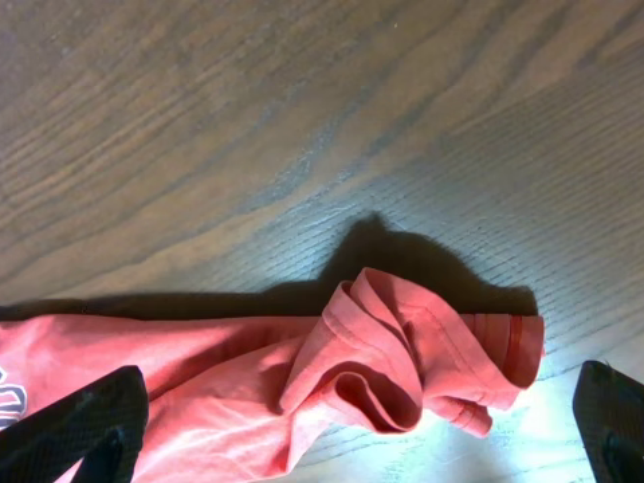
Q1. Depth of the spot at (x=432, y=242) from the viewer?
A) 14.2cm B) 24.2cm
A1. B

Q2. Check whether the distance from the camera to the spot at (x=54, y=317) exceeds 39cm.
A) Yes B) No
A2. B

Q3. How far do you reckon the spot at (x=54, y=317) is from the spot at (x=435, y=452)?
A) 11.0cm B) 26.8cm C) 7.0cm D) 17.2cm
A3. B

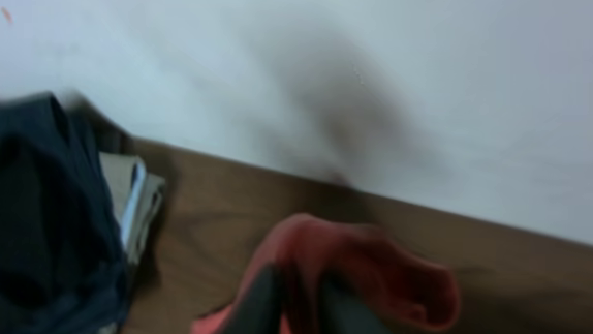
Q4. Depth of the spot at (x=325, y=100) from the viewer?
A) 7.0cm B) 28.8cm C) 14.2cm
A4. B

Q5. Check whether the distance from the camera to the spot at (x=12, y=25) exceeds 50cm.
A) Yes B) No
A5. B

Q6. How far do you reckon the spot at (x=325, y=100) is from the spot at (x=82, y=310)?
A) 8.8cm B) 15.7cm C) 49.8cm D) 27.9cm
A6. D

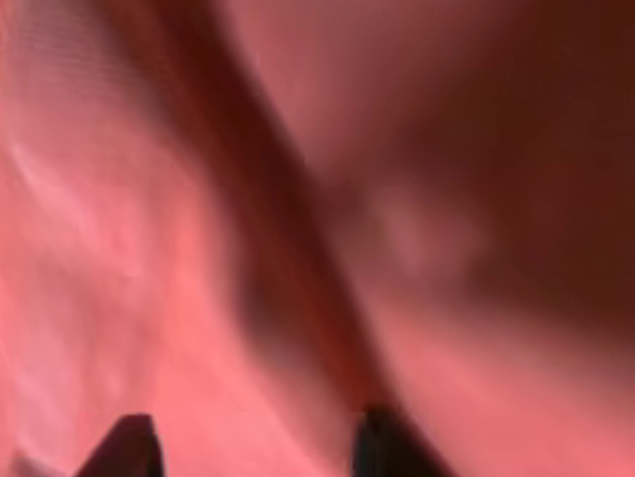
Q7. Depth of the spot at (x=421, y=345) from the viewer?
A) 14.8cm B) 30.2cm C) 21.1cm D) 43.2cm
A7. A

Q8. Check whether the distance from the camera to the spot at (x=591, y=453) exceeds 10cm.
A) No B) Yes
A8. B

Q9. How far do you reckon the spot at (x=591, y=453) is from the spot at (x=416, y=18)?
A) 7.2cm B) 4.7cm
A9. A

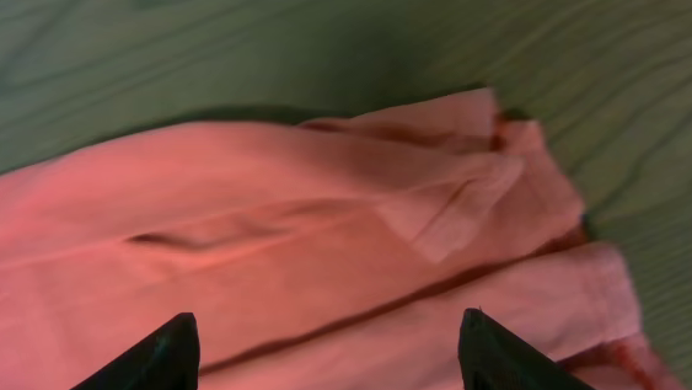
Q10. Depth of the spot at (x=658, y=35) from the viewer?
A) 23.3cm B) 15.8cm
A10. A

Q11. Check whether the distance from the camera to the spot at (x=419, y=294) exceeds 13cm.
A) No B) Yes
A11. B

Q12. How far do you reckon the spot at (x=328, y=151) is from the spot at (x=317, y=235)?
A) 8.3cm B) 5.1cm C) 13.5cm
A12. B

